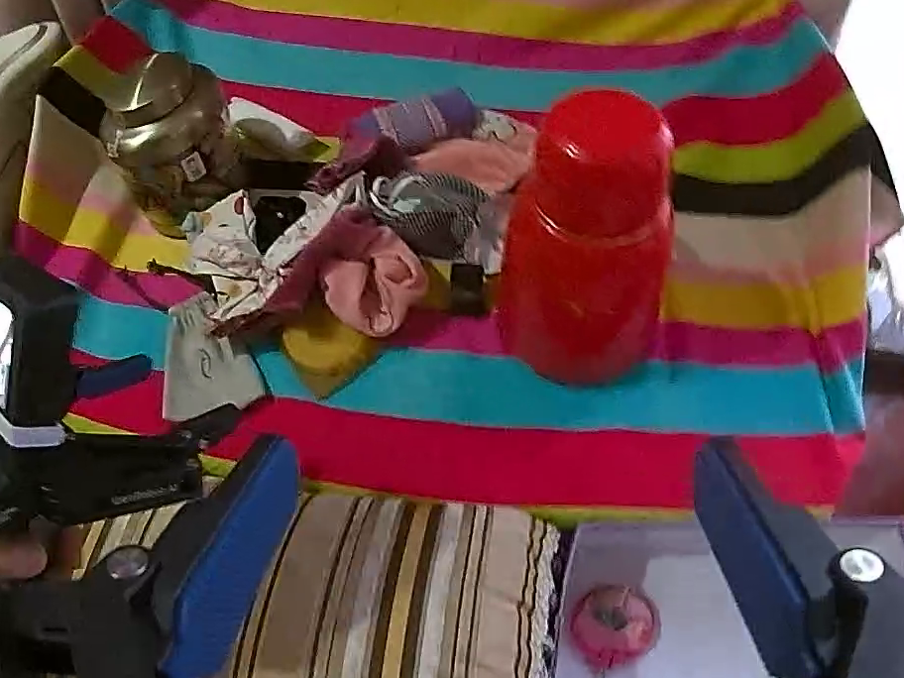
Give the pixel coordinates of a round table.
Round table not found

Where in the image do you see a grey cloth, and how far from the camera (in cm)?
x=204, y=366, 51.2 cm

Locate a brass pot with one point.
x=161, y=123

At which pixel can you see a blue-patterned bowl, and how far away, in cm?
Not in this picture

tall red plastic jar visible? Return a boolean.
True

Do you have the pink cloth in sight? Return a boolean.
True

